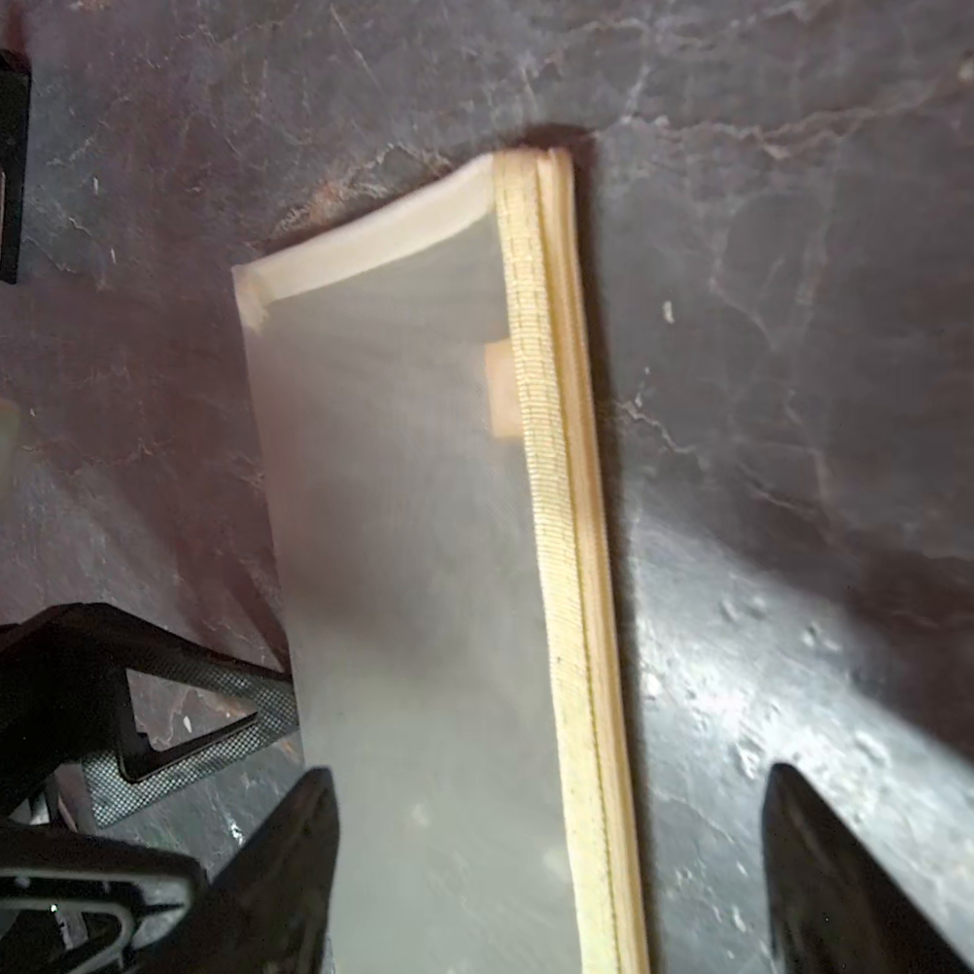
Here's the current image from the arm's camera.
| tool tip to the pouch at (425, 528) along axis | 3.2 inches. |
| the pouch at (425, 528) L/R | Left. |
